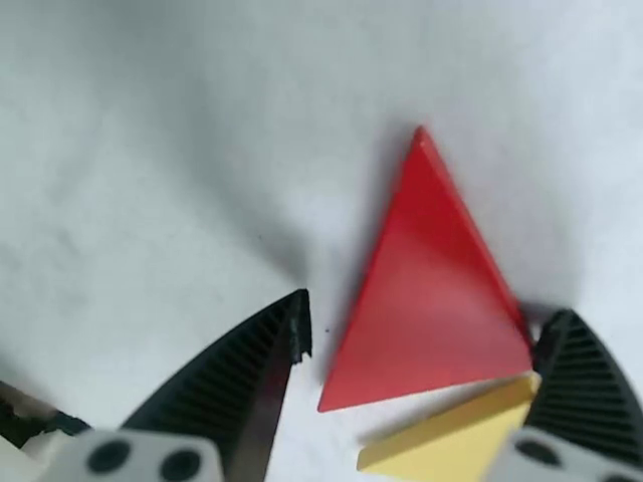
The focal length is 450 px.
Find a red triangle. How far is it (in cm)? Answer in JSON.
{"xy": [436, 321], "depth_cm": 12.4}
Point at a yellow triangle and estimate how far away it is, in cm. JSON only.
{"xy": [452, 446], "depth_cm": 15.0}
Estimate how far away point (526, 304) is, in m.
0.121
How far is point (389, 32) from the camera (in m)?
0.090
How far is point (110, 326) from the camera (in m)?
0.168
